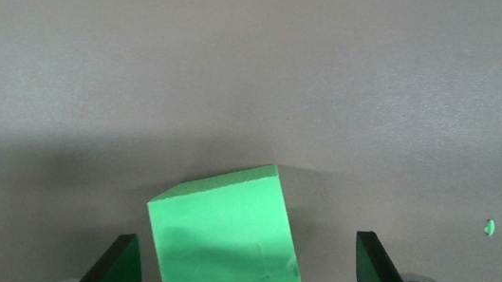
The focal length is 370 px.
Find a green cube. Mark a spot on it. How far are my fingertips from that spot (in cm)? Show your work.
Where the fingertips would meet: at (248, 239), depth: about 16.4 cm
Green cube: at (220, 228), depth: about 15.2 cm
Ahead = object depth - fingertip depth = 15.2 - 16.4 = -1.2 cm
Right of the fingertips: about -1.1 cm
Down from the fingertips: about -0.9 cm
Total distance = sqrt(ahead^2 + right^2 + down^2) = sqrt((-1.2)^2 + (-1.1)^2 + (-0.9)^2) = 1.9 cm
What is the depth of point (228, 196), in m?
0.153
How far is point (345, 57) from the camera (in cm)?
22.5
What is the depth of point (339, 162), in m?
0.221
